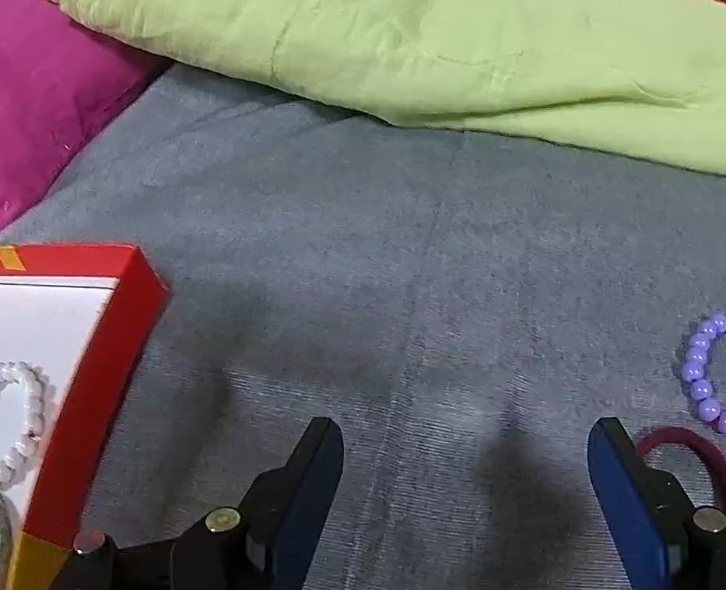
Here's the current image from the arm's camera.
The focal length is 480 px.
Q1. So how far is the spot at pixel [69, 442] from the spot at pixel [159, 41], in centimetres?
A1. 30.4 cm.

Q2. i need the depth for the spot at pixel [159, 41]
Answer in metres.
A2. 0.316 m.

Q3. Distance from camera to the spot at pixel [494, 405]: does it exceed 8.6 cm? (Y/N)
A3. Y.

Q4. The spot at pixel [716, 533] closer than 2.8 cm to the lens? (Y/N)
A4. N.

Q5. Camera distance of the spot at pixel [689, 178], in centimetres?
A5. 25.7 cm.

